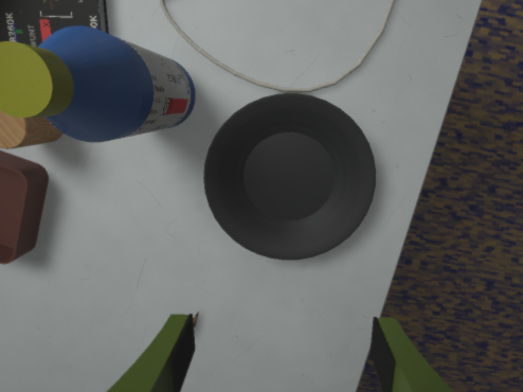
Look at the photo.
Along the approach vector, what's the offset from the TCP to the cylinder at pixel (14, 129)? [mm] Close to 134 millimeters.
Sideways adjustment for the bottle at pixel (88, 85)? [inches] My estimate is 3.7 inches to the left.
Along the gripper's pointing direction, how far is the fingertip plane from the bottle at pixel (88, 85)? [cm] Still 5.0 centimeters.
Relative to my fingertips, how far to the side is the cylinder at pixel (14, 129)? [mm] Should be 212 millimeters to the left.
